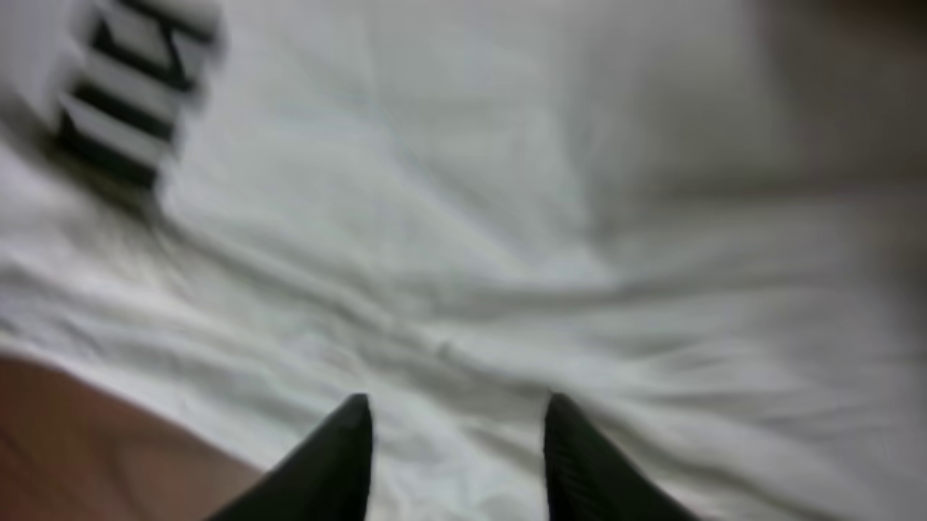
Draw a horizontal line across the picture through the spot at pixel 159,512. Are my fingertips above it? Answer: Yes.
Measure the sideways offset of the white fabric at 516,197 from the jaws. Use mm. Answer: The arm's lateral step to align the jaws with the white fabric at 516,197 is 27 mm to the right.
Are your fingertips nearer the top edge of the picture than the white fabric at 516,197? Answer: No.
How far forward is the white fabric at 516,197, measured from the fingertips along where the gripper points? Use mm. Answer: Moving straight along its axis, the tool tip reaches the level of the white fabric at 516,197 after 149 mm.
